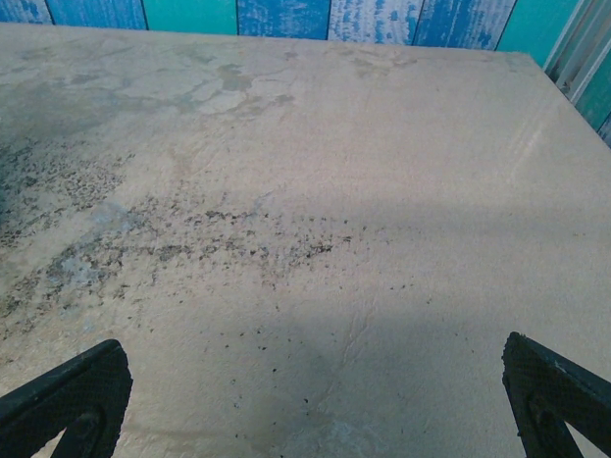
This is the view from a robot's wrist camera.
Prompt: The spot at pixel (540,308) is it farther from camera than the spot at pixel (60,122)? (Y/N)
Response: N

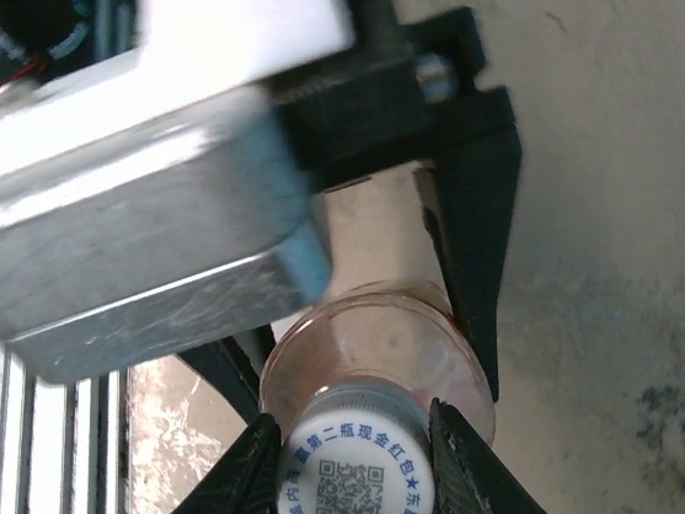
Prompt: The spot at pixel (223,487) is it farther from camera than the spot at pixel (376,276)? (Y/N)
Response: N

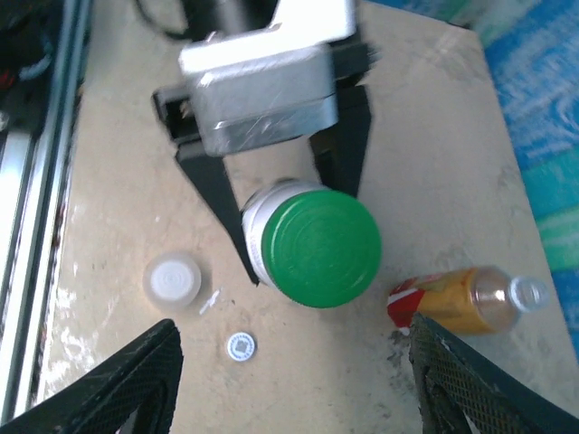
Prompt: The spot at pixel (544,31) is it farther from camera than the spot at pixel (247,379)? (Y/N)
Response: Y

